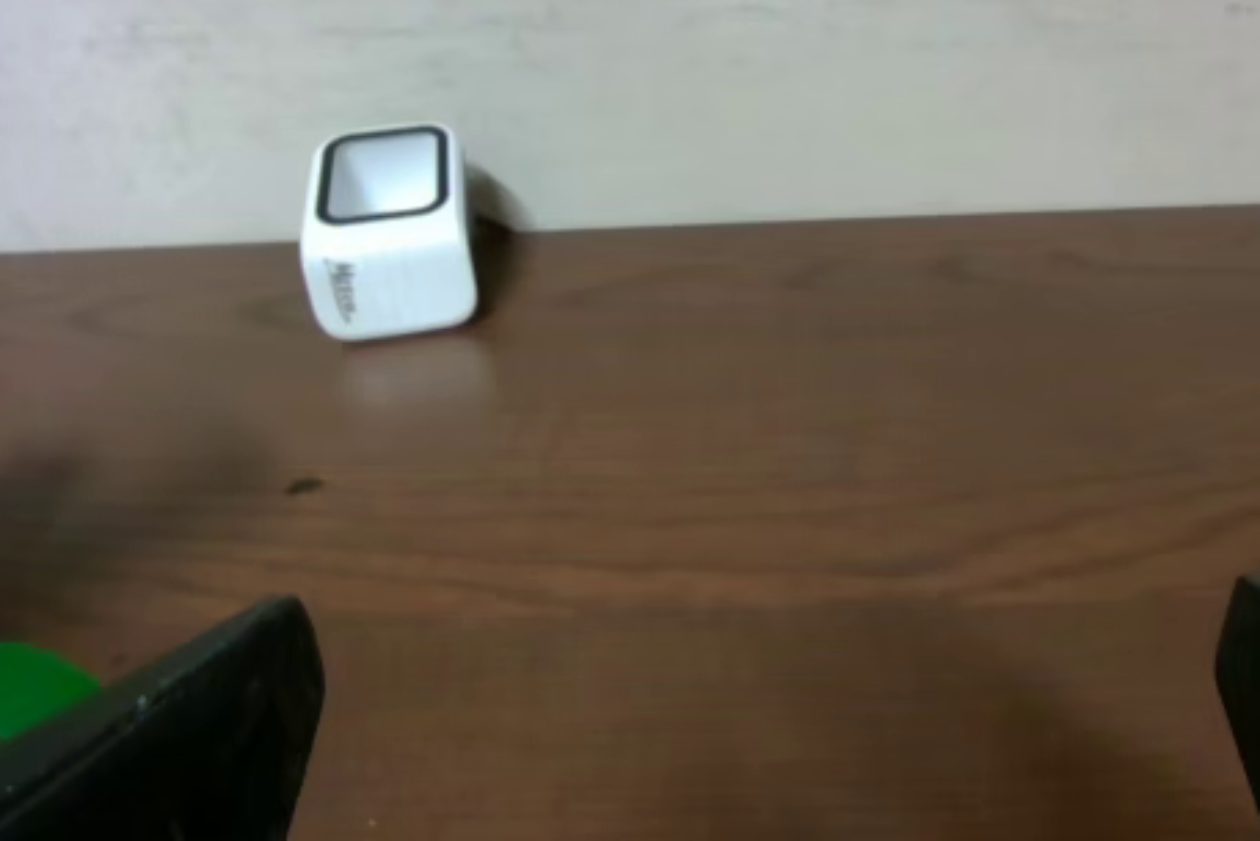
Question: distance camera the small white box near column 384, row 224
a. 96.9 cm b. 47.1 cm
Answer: b

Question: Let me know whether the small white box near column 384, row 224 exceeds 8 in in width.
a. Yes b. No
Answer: b

